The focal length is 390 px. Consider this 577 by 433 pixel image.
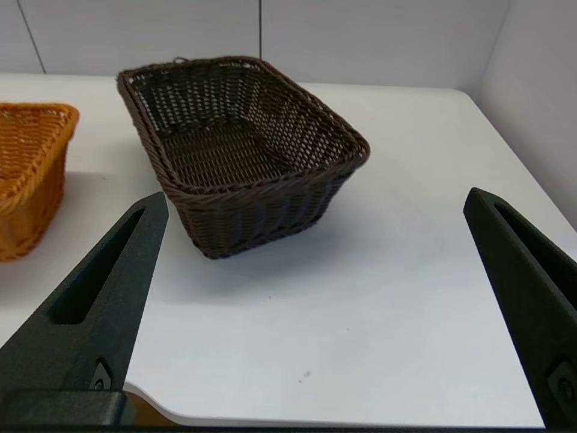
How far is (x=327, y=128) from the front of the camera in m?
0.50

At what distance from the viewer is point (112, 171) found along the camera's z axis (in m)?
0.55

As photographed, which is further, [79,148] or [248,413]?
[79,148]

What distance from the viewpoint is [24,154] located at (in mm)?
504

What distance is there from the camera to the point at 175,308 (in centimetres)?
38.4

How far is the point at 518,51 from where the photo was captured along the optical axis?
73.7 centimetres

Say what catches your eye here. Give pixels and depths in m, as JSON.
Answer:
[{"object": "dark basket", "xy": [237, 151], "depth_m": 0.600}]

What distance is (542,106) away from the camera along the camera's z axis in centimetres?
67.1

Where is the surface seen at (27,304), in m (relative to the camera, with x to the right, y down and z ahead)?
(-0.272, 0.092, 0.365)

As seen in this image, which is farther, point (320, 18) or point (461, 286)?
point (320, 18)

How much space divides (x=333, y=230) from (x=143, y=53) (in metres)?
0.58

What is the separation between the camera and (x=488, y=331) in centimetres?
40.2

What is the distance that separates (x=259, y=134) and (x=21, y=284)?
15.97 inches

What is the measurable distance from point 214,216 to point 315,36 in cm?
55.0

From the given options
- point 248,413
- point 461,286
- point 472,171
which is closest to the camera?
point 248,413

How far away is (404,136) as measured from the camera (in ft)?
2.31

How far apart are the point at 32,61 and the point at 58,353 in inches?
36.99

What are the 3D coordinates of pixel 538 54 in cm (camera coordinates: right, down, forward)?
(42.6, -27.7, 68.9)
